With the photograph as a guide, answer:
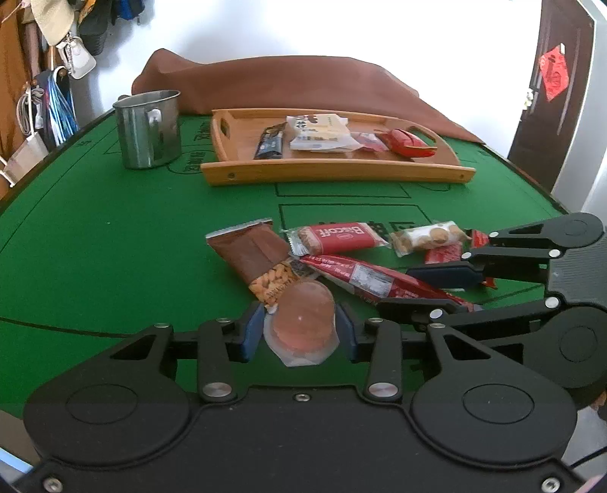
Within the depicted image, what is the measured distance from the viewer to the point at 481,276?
153mm

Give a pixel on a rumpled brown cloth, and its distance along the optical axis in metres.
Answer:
(288, 85), 0.559 metres

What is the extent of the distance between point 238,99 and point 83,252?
0.444 meters

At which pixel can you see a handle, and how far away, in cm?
(155, 117), 26.7 cm

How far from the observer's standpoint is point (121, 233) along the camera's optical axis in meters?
0.222

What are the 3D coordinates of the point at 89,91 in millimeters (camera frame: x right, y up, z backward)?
(-870, 603, -792)

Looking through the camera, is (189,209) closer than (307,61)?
Yes

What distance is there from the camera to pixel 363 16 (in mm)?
801

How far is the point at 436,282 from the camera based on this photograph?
180 mm

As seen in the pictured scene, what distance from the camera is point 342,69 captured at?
24.06 inches

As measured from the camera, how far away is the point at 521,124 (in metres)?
1.215

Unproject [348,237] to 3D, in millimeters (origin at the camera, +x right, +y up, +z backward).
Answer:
(36, 1, -218)

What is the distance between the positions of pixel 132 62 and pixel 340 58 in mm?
791

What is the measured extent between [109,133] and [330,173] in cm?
45.3

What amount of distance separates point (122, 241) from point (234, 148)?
0.622ft

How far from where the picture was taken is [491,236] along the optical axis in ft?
0.539

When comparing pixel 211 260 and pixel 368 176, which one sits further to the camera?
pixel 368 176

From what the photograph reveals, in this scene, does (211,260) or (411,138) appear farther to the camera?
(411,138)

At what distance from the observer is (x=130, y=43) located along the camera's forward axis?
0.722m
